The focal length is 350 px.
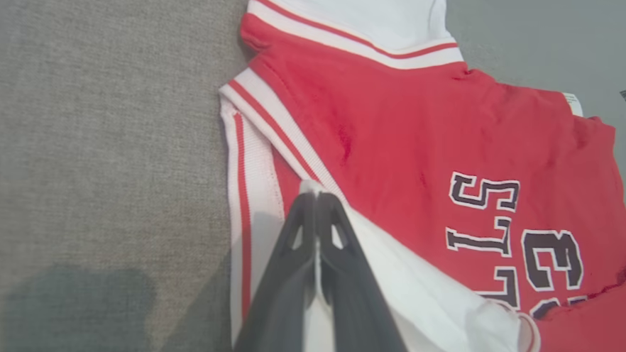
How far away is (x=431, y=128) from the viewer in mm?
203

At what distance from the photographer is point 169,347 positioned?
0.386 feet

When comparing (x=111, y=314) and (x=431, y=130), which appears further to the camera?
(x=431, y=130)

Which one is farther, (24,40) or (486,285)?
(486,285)

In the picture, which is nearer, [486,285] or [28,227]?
[28,227]

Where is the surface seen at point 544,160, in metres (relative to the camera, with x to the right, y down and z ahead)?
(0.182, -0.012, 0.265)

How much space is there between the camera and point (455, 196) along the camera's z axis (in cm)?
20.2

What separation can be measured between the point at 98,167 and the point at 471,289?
18.9 centimetres

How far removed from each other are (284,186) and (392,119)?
0.078m

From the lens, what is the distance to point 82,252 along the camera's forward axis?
113mm

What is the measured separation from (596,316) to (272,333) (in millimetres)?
284

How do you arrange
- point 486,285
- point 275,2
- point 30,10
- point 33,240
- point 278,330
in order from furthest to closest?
point 486,285 > point 275,2 > point 30,10 > point 33,240 > point 278,330

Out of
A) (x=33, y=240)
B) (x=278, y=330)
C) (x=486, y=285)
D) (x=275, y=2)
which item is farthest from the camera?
(x=486, y=285)

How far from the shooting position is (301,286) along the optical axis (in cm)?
7.6

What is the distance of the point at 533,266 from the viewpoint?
22.3 cm

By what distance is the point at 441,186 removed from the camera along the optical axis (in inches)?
7.75

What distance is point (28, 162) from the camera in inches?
4.45

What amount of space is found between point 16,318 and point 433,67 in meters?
0.235

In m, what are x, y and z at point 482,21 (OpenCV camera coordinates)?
(0.168, -0.153, 0.338)

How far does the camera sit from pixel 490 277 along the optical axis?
199 mm

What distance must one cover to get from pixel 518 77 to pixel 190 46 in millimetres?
316

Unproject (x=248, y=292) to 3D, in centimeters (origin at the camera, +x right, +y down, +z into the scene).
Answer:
(-2.5, 4.5, 13.5)
